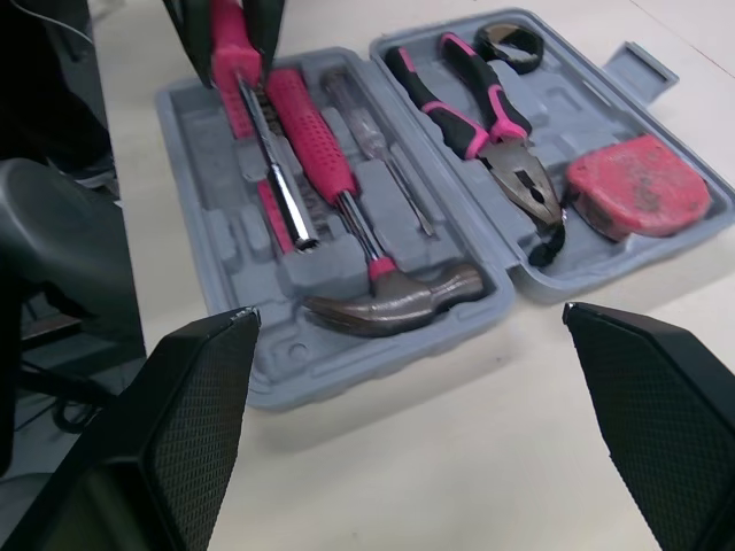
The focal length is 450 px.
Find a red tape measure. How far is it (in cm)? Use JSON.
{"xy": [639, 184], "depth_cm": 21.9}
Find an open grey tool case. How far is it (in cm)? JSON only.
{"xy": [346, 366], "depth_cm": 17.2}
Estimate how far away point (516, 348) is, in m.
0.192
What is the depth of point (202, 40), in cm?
17.7
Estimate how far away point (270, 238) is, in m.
0.208
